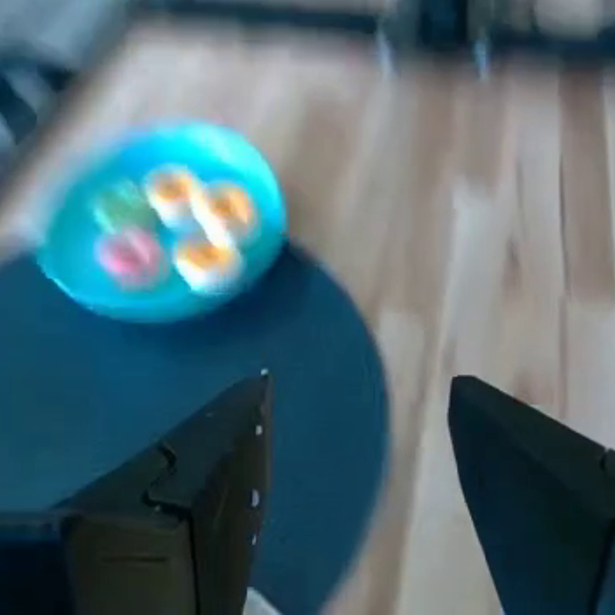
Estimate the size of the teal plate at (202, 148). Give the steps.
True size ≈ 19.6 cm
Edges: (71, 298), (262, 157)
Size in pixels = √((262 − 71)² + (298 − 157)²) = 237 px
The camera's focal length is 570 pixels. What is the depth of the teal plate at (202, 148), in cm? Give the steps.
Distance = focal length × true size ÷ size in pixels = 570 × 19.6 ÷ 237 = 47.1 cm
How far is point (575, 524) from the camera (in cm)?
6.7
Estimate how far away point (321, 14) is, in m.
0.656
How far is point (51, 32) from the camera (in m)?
2.298
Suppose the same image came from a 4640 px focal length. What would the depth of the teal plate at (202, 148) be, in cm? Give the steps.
Distance = focal length × true size ÷ size in pixels = 4640 × 19.6 ÷ 237 = 383.7 cm
